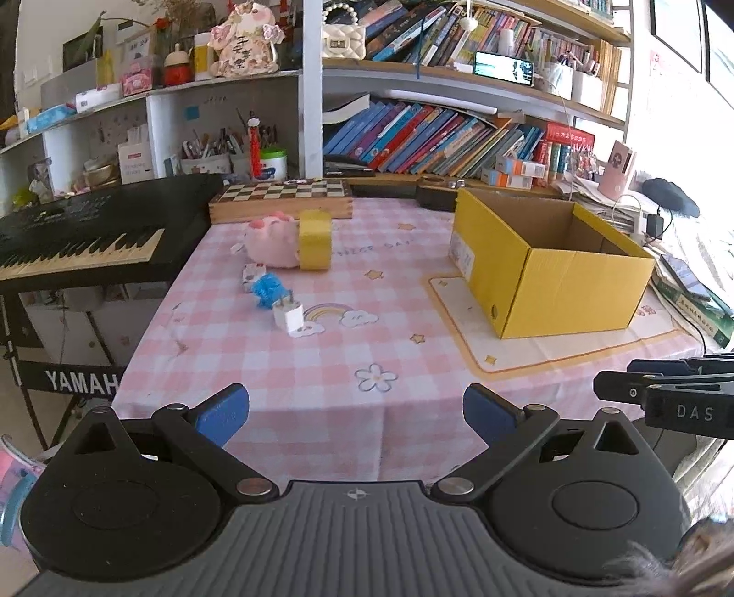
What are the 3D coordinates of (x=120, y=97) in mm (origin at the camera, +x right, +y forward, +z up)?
(-624, 629, 557)

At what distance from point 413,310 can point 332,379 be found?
148mm

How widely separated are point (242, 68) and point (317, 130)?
22.6 cm

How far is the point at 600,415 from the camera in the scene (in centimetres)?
7.7

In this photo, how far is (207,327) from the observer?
381 millimetres

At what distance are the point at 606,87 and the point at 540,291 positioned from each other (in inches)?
36.85

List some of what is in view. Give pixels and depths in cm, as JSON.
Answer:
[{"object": "table", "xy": [321, 368], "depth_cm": 33.6}]

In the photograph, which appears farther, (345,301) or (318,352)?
(345,301)

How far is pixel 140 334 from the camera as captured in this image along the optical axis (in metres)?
1.03

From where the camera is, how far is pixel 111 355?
1063 mm

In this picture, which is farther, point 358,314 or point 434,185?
point 434,185

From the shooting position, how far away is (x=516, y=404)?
32.6 cm

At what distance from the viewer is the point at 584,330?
0.38 meters

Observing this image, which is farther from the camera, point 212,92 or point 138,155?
point 212,92

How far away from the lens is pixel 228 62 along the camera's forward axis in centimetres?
56.5

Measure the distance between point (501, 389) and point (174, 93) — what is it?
1060mm

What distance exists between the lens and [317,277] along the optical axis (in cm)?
47.9

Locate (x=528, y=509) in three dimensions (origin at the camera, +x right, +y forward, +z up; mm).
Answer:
(32, 49, -38)
